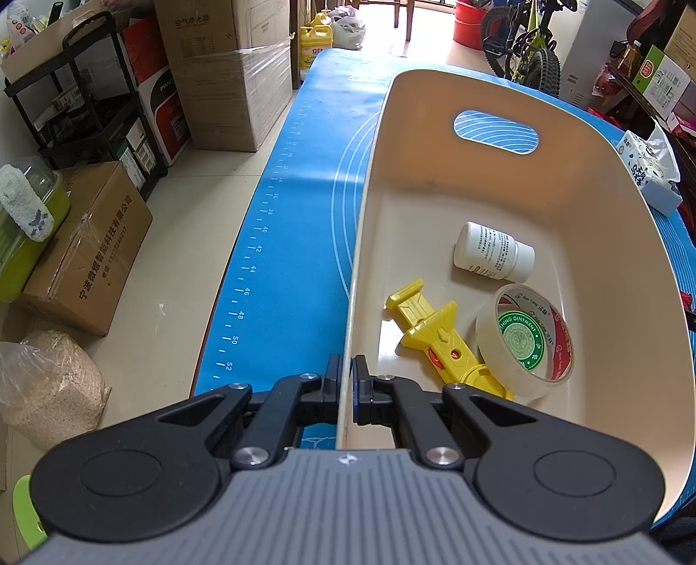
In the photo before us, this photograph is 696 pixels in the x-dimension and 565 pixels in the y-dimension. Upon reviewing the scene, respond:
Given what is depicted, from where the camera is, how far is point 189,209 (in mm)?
826

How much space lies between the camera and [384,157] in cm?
24.9

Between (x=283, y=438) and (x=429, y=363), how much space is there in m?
0.161

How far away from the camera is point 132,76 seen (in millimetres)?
581

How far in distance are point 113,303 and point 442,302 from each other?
78.3 centimetres

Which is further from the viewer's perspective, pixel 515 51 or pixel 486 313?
pixel 515 51

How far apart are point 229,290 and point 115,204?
64.1cm

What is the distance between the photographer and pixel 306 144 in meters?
0.317

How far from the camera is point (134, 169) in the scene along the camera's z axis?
0.739m

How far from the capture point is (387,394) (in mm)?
101

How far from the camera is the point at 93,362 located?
589 millimetres

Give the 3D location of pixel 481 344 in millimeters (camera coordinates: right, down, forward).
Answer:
(86, 39, 199)

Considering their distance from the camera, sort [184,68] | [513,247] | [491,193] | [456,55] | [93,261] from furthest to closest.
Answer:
[456,55]
[184,68]
[93,261]
[491,193]
[513,247]

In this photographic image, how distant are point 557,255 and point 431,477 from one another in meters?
0.283

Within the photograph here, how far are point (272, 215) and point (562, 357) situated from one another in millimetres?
253

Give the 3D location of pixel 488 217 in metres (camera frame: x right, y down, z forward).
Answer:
(0.128, -0.062, 0.278)

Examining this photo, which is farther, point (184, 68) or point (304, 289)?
point (184, 68)

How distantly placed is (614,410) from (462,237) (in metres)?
0.181

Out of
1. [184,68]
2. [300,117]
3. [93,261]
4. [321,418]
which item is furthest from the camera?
[184,68]

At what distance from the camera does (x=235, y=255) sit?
250 millimetres

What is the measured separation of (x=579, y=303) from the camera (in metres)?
0.227

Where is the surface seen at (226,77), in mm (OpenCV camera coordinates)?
(-330, -557, 700)
